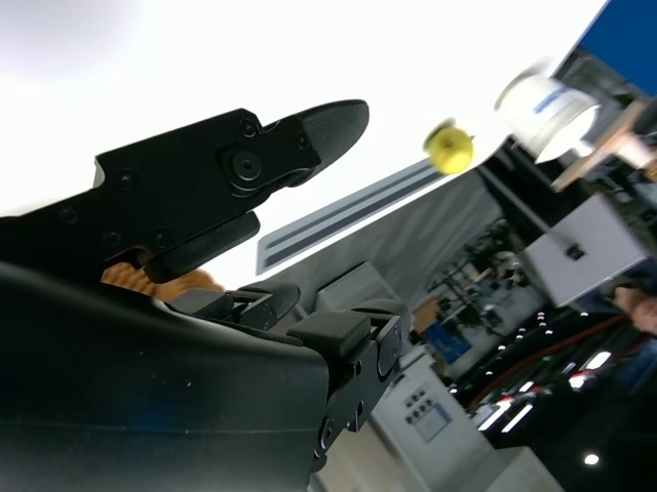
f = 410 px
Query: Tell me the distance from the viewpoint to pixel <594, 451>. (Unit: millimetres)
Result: 3390 mm
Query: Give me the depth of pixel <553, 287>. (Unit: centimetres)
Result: 157.7 cm
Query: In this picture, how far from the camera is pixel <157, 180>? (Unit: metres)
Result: 0.075 m
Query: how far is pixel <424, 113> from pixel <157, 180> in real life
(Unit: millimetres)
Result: 462 mm
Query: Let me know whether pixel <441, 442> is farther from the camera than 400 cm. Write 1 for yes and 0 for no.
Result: 0
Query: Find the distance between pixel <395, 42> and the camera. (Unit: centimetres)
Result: 35.0 cm
